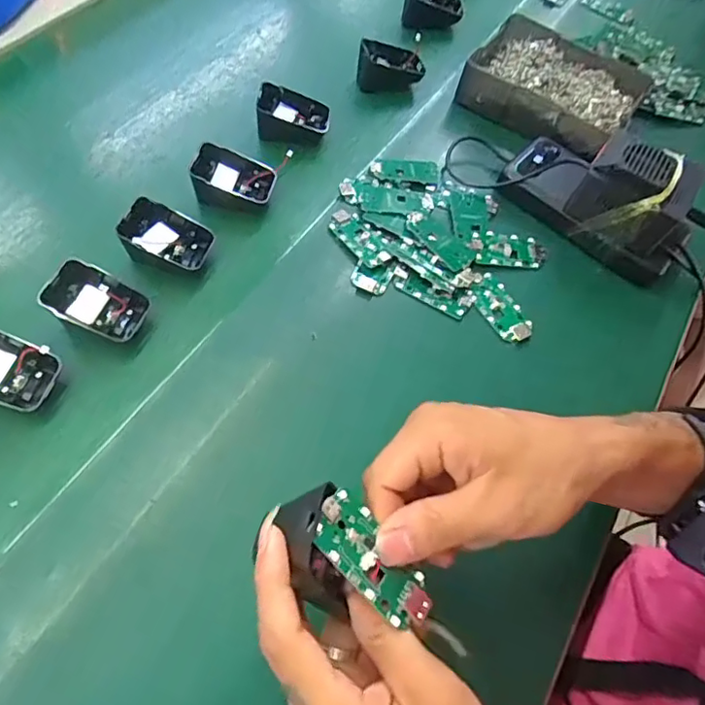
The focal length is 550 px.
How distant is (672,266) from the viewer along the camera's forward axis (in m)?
0.47

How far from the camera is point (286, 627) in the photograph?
225 millimetres

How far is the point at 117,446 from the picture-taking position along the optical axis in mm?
356

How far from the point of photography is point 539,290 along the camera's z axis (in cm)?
46.4

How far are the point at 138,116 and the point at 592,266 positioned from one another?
0.45 meters

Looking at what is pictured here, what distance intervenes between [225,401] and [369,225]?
0.19m

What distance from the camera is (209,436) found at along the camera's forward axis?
36.8 centimetres

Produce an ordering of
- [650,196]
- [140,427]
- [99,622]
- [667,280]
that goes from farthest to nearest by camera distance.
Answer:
1. [667,280]
2. [650,196]
3. [140,427]
4. [99,622]

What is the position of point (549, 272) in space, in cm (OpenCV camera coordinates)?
(16.3, -6.8, 47.4)

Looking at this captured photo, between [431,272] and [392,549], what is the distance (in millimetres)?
244

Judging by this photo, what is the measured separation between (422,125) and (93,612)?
0.48 metres

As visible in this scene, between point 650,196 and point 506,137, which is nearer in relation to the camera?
point 650,196

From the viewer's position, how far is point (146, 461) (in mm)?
354

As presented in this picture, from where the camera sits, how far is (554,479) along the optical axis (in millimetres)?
264

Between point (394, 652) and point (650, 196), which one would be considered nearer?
point (394, 652)

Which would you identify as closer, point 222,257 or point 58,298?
point 58,298

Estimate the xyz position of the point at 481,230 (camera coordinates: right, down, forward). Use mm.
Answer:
(109, -105, 478)

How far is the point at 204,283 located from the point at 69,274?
0.10 m

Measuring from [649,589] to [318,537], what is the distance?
360 millimetres

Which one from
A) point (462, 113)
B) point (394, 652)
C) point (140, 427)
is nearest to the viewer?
point (394, 652)

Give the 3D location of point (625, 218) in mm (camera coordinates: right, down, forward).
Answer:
(212, -106, 445)

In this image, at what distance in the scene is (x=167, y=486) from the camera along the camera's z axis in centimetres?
35.0

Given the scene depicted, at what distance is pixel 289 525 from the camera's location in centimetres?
24.8
